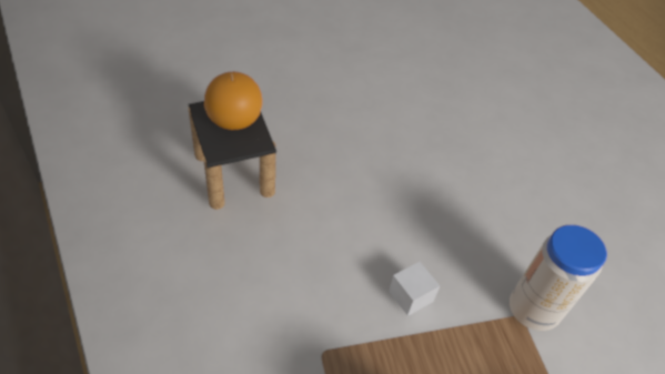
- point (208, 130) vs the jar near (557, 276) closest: jar near (557, 276)
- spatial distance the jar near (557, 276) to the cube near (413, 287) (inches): 7
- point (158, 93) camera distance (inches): 41
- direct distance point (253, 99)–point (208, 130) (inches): 3
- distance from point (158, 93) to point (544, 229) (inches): 25
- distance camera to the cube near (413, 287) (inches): 32
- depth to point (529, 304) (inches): 31
